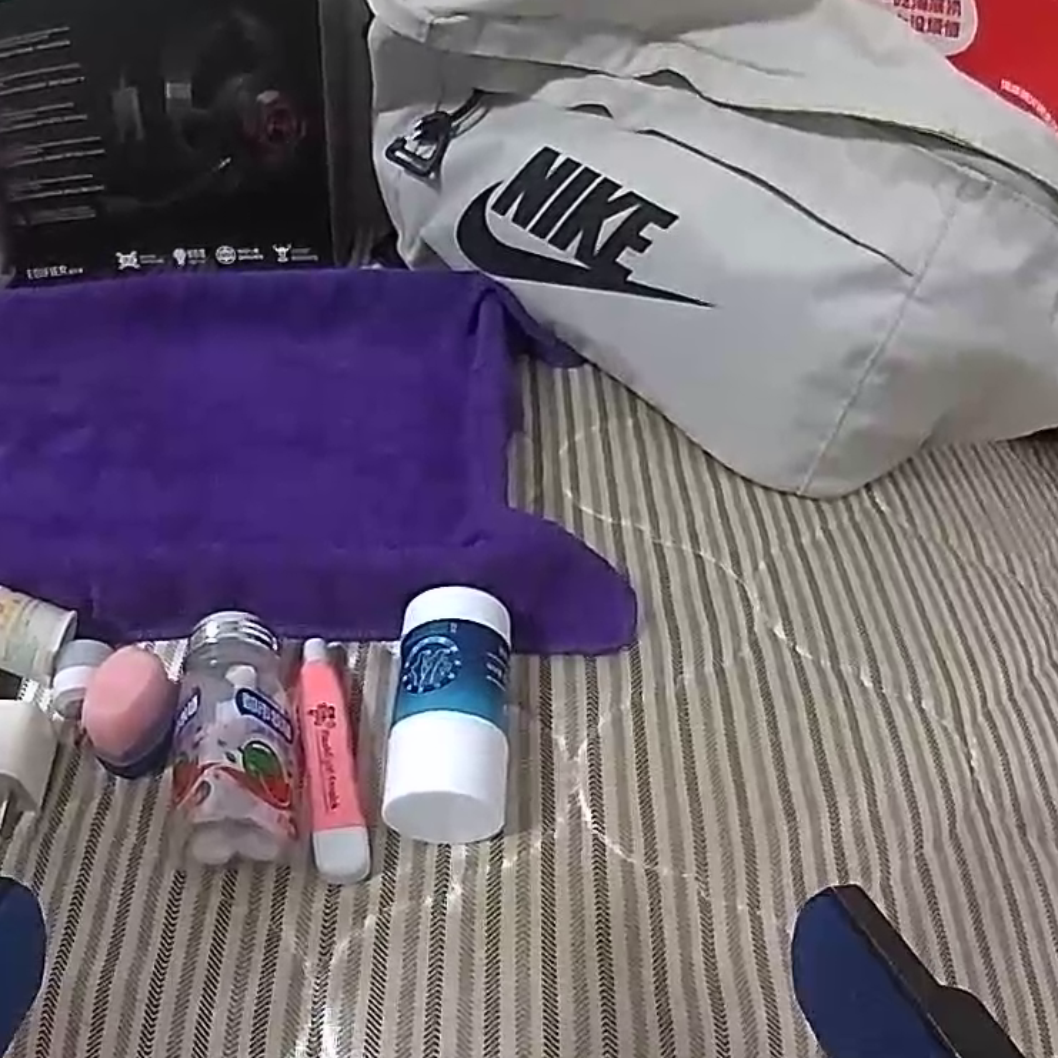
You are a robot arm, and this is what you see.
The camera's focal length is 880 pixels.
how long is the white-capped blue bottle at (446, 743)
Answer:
About 80 mm.
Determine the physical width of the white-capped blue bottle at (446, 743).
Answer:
Around 34 mm, I'd say.
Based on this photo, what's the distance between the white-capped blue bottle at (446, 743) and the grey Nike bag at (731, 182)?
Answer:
Around 246 mm.
